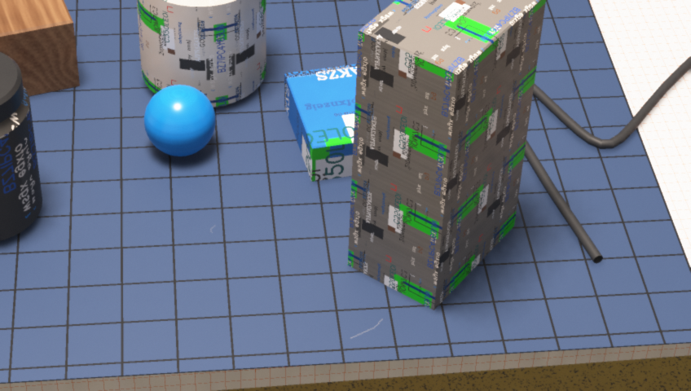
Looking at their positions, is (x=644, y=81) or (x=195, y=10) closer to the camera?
(x=195, y=10)

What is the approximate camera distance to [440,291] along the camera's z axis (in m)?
0.87

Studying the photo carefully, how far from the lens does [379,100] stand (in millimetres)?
809

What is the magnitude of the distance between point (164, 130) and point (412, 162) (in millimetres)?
186

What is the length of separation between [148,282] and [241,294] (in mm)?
53

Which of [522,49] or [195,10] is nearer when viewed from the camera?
[522,49]

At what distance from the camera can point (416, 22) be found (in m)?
0.80

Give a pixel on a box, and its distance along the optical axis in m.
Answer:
(439, 138), 0.798 m

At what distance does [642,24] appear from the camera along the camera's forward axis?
3.556ft

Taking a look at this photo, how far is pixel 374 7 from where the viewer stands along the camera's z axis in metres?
1.09

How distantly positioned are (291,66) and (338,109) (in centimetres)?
8.8

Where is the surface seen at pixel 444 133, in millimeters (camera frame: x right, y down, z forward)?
(49, -31, 794)

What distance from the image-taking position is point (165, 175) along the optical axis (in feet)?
3.12

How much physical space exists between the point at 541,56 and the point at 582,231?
0.17m

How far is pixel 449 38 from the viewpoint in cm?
78.6

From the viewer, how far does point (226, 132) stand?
98.4 centimetres

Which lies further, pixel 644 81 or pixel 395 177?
pixel 644 81

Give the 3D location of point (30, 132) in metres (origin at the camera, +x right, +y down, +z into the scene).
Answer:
(-0.174, -0.035, 0.879)
